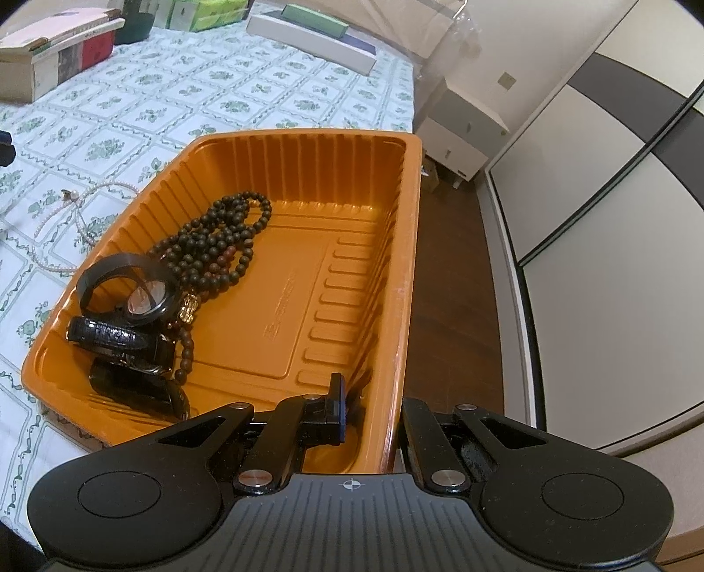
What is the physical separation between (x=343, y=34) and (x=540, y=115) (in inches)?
53.08

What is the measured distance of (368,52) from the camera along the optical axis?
707 mm

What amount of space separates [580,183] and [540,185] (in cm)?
27.6

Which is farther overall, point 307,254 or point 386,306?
point 307,254

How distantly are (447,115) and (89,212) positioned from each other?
1.61 metres

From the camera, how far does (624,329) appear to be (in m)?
0.72

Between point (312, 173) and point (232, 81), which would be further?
point (232, 81)

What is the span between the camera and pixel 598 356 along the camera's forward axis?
31.07 inches

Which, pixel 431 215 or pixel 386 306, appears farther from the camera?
pixel 431 215

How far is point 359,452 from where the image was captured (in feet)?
0.31

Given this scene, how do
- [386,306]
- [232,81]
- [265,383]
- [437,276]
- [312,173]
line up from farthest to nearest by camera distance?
[437,276] → [232,81] → [312,173] → [265,383] → [386,306]

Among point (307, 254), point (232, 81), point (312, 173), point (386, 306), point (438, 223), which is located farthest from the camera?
point (438, 223)

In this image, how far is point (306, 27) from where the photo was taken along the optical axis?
666 millimetres

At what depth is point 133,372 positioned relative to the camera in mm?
154

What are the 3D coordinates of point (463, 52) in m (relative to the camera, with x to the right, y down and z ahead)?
(0.611, -1.361, 1.322)

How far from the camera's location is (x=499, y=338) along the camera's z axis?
1.23 m

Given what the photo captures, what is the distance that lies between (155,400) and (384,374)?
0.408 ft

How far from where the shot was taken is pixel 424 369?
100.4 centimetres

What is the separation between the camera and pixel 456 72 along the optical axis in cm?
144.2

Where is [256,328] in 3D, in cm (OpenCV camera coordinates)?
(-6.0, 1.6, 20.5)

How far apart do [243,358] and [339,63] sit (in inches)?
32.30

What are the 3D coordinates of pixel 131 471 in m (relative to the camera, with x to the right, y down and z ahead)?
(-0.043, 0.033, 0.048)

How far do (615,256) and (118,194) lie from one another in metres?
1.25
